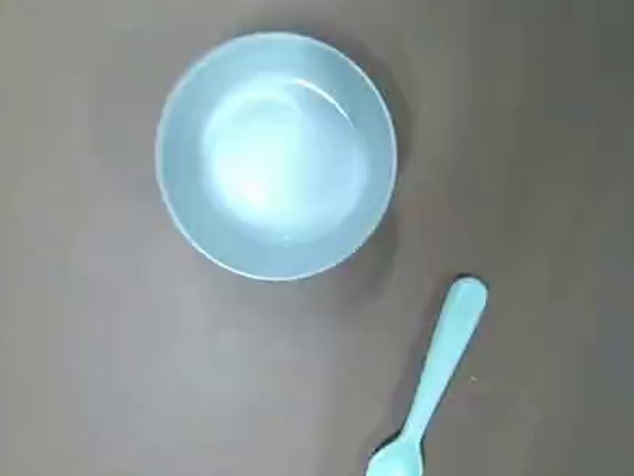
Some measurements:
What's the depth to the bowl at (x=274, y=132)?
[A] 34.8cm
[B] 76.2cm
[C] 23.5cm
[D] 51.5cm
A
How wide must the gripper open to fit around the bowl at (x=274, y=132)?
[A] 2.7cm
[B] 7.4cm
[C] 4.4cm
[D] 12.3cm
D
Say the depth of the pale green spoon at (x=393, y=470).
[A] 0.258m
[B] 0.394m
B
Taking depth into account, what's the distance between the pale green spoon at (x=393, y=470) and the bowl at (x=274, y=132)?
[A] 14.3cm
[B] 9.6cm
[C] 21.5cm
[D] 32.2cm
C
